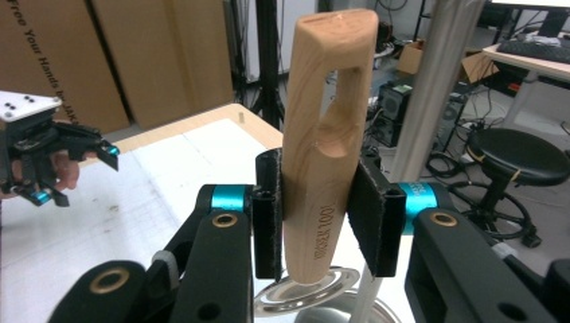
Q1. How far does the camera sit from the wooden handle at pixel x=326, y=135 (metres)?
A1. 0.09

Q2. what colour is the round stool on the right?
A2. black

Q3. Point x=28, y=37 is how far from the camera (metres)?
A3. 1.48

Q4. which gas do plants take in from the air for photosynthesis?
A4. carbon dioxide

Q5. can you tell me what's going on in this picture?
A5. a black gripper is holding a light wooden object with a slot in it above a white table, with another gripper off to the left and a cluttered room with a black stool in the background.

Q6. Point x=104, y=27 or point x=494, y=104, farther from camera?
A6. point x=494, y=104

